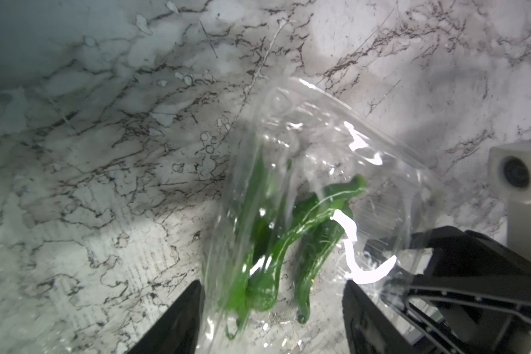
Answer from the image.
Query: Before grasping the pepper near column 319, row 242, does the gripper need to go left?
Result: Nope
